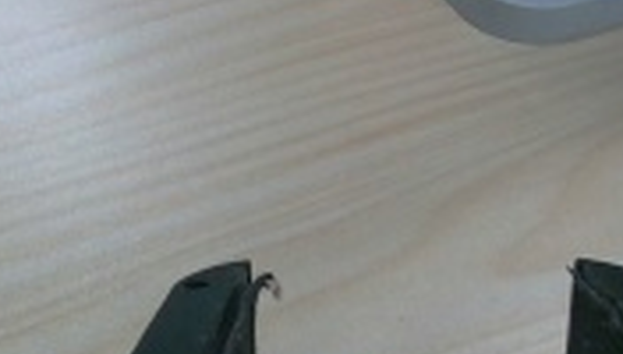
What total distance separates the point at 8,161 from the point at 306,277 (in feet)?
0.27

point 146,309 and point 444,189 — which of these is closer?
point 146,309

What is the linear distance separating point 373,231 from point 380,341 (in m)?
0.03

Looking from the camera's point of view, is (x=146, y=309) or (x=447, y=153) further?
(x=447, y=153)

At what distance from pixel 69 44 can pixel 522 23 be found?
5.15 inches

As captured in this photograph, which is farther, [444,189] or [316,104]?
[316,104]

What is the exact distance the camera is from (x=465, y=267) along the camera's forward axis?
0.564 ft

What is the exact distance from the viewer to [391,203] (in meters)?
0.19

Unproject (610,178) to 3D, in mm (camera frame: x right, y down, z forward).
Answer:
(77, 1, 194)

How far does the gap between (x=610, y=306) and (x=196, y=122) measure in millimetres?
139

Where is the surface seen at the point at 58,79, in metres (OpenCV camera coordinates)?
(-0.068, -0.026, 0.216)

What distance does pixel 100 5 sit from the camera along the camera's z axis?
0.794ft

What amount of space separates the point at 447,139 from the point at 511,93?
1.11 inches

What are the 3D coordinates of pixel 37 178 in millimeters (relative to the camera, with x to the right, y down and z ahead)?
(-66, 1, 189)

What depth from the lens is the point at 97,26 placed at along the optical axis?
234mm

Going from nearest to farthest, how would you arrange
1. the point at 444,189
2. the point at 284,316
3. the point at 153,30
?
the point at 284,316
the point at 444,189
the point at 153,30

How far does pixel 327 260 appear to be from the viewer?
0.17m

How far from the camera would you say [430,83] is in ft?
0.72

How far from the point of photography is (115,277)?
6.62 inches

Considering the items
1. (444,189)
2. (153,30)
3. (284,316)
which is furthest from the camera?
(153,30)

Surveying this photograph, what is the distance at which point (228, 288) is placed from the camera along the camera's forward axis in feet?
0.30

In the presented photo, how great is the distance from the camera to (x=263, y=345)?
15.6 cm

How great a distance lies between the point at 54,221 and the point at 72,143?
0.03m
